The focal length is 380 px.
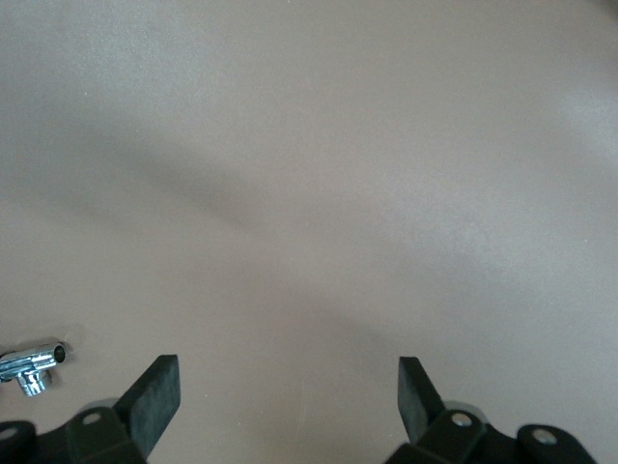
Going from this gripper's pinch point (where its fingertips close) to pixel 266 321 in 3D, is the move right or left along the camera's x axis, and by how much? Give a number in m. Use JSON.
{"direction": "left", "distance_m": 0.029}

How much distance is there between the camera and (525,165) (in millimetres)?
308

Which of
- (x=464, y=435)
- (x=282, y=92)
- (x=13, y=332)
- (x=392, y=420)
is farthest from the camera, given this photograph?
(x=392, y=420)

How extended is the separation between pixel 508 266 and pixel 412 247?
0.09 metres

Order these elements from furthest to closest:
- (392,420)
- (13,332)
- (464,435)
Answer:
1. (392,420)
2. (13,332)
3. (464,435)

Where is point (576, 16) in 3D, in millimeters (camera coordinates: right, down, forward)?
(202, -167, 283)

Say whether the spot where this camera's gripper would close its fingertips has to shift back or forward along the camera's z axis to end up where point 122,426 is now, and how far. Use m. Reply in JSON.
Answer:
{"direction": "back", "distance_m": 0.063}

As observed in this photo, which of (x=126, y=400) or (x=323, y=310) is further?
(x=323, y=310)

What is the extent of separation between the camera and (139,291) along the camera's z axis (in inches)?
12.19

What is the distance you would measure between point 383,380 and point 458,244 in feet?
0.47

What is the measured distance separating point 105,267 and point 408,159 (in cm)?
26.0

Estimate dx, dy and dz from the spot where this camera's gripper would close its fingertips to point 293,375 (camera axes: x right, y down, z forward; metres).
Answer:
(-0.007, 0.064, 0.175)

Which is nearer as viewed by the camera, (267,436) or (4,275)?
(4,275)

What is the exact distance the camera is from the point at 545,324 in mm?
345

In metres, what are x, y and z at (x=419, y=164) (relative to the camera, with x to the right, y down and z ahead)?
(0.087, -0.057, 0.301)

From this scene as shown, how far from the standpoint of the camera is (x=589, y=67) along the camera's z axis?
0.29m

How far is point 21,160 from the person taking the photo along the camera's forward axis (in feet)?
0.91

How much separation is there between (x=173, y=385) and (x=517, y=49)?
0.33 metres

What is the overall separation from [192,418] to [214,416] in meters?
0.02

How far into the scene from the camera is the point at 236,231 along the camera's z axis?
0.30m

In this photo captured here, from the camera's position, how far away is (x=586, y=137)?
12.03 inches

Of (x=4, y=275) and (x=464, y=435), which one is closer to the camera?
(x=464, y=435)

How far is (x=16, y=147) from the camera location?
0.907ft

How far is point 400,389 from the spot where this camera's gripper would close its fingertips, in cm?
4.8

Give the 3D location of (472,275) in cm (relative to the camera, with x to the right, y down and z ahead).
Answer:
(14.1, 3.4, 32.8)

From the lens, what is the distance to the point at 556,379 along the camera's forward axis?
1.183 ft

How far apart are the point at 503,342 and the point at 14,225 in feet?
1.41
